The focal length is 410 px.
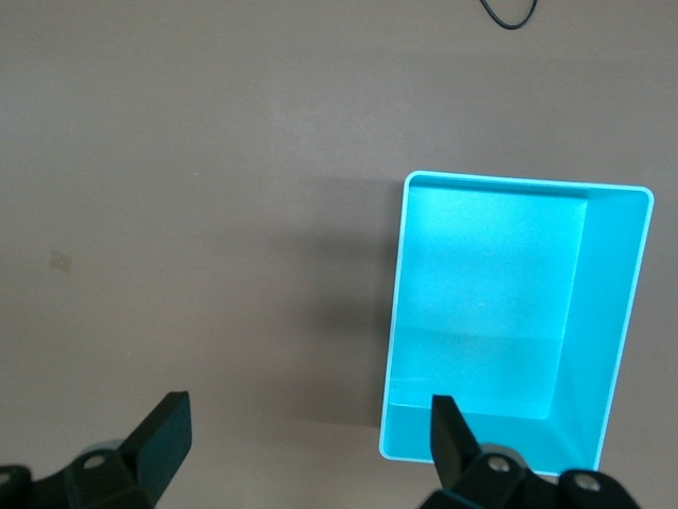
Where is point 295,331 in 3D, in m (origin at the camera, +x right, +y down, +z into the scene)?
(-0.061, 0.099, 0.540)

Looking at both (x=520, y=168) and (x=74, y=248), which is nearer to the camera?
(x=520, y=168)

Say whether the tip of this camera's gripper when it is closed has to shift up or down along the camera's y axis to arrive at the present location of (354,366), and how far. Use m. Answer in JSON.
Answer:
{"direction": "down", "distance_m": 0.086}

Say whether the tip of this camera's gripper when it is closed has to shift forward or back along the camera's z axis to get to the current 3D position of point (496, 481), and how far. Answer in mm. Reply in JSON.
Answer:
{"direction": "back", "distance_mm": 66}

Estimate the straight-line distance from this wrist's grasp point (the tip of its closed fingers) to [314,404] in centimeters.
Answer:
41.9

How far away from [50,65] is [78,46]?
0.045 m

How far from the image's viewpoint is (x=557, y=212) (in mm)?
491

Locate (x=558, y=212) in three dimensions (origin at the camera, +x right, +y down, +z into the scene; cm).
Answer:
(26.1, -5.2, 49.0)

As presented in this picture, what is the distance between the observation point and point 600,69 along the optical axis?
460mm

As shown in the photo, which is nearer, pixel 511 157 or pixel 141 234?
pixel 511 157

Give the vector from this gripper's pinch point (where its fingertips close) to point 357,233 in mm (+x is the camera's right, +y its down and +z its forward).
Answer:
(31, -87, 348)

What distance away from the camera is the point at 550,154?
1.575 ft

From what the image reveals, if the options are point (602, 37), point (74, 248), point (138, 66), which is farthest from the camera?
point (74, 248)

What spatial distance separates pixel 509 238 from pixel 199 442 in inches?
19.86

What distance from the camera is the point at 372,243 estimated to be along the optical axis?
0.512m

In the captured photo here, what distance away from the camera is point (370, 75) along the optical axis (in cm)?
47.8

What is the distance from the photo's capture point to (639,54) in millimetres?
455

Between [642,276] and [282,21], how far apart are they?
531 mm

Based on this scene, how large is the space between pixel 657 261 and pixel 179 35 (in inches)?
25.10

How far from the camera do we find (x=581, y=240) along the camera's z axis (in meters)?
0.494

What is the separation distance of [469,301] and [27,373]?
24.55 inches

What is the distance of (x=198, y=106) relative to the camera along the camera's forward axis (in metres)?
0.497

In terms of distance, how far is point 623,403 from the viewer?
528 mm

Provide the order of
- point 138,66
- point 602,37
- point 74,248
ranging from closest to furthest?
1. point 602,37
2. point 138,66
3. point 74,248

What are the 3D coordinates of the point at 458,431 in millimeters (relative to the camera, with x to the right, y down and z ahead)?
(35, 52, 122)

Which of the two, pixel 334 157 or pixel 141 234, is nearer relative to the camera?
pixel 334 157

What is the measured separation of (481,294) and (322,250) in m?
0.207
